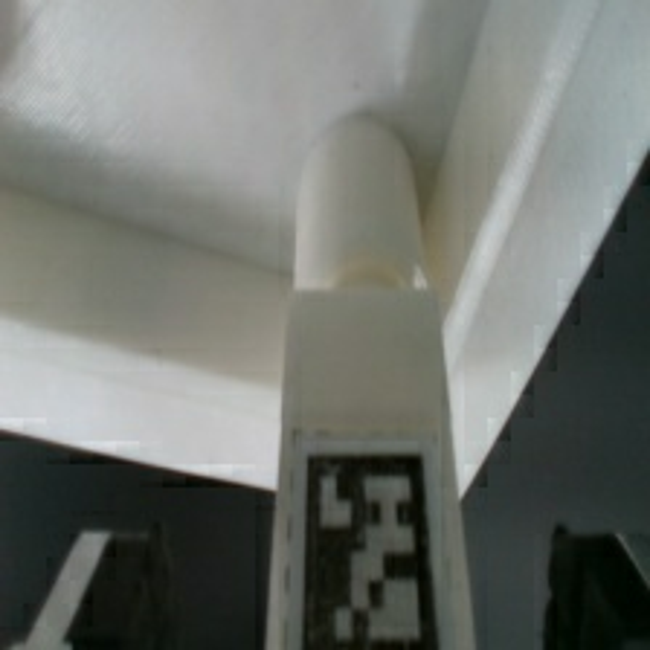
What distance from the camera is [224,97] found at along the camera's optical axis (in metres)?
0.112

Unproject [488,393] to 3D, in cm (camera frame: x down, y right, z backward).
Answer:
(1.1, 4.2, -12.1)

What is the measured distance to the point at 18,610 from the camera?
23.8 centimetres

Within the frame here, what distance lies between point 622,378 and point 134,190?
0.543 ft

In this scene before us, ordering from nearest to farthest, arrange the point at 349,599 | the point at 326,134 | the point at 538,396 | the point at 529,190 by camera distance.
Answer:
the point at 349,599 < the point at 529,190 < the point at 326,134 < the point at 538,396

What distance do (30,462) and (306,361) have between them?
0.156 m

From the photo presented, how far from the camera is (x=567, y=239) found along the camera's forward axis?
0.324 ft

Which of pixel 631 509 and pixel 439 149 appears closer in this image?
pixel 439 149

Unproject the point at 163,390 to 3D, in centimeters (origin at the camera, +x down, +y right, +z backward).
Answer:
(1.0, -4.3, -11.9)

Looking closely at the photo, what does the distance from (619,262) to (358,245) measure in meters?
0.093

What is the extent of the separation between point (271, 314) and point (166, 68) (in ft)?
0.144

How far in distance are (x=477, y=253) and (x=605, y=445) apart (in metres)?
0.118

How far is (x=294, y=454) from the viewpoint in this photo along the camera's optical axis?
0.071m

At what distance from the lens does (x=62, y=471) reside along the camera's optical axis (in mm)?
183

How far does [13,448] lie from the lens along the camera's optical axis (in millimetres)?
176

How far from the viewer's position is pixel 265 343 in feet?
0.406

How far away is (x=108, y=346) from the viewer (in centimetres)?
11.3

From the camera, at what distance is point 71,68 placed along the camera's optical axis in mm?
109

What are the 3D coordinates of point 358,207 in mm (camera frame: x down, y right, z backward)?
(-14, 6, -103)

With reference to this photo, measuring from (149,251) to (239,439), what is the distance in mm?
38

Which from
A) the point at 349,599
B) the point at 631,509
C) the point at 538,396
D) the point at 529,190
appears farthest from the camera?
the point at 631,509

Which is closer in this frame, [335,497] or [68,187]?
[335,497]
